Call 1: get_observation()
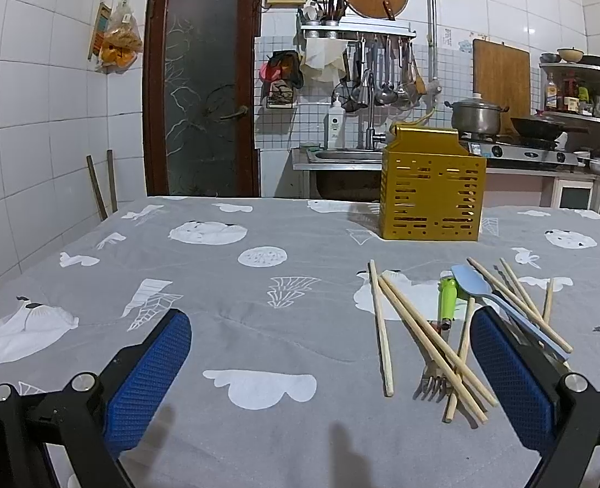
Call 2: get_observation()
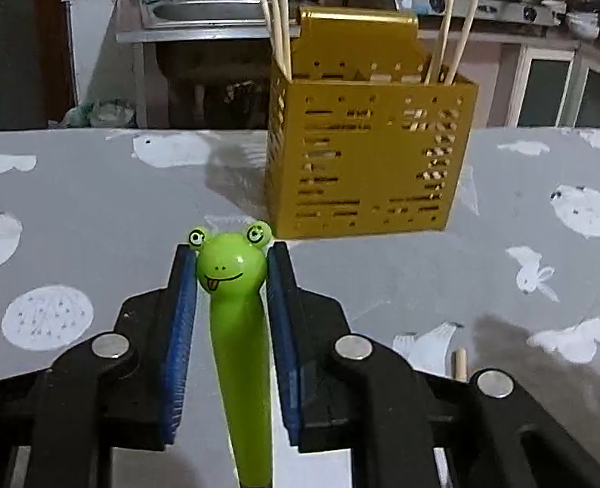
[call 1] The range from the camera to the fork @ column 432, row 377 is 21.9 cm.
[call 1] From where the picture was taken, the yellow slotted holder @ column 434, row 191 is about 45.6 cm away.
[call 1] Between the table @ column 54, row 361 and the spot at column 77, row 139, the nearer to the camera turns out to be the table @ column 54, row 361.
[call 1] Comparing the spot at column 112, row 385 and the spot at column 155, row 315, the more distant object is the spot at column 155, row 315.
